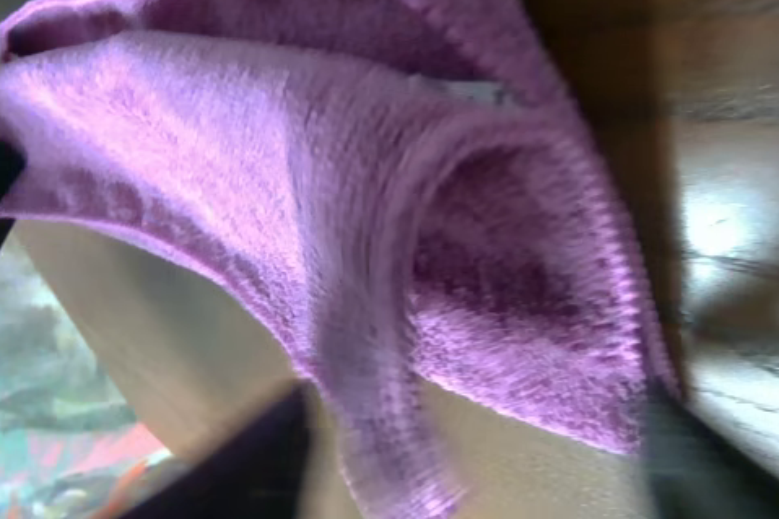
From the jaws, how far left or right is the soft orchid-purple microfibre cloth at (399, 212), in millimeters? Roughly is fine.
Left 11 mm.
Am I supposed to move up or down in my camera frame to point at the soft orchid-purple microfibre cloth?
Up.
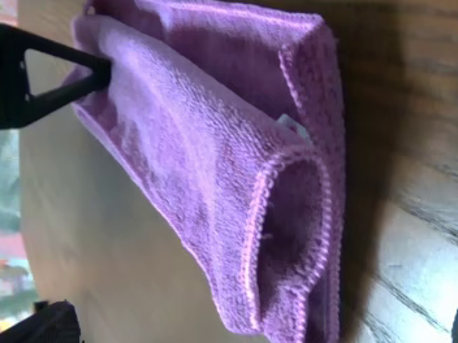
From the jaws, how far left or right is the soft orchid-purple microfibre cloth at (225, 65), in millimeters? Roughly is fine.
Left 16 mm.
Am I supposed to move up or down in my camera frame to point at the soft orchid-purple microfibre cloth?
Up.
